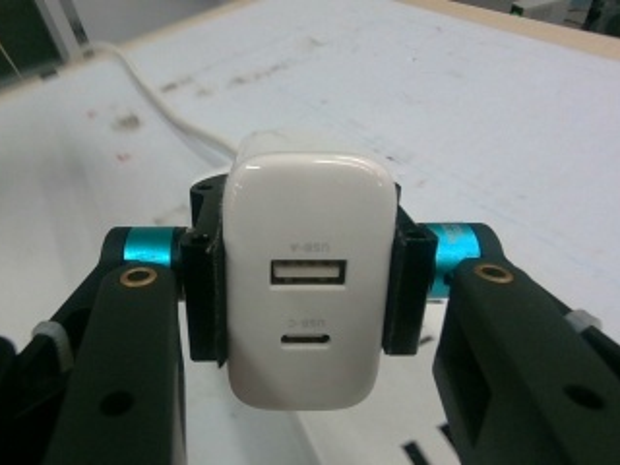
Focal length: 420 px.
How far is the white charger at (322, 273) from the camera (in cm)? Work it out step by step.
True size ≈ 3.1 cm
Opposite edges: (226, 264), (386, 280)
Size in pixels = √((386 - 226)² + (280 - 264)²) = 161 px
Depth = focal length × true size / size in pixels = 420 × 3.1 / 161 = 8.1 cm
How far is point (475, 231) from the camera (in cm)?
8.4
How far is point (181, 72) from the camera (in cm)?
43.9
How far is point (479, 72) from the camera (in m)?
0.343
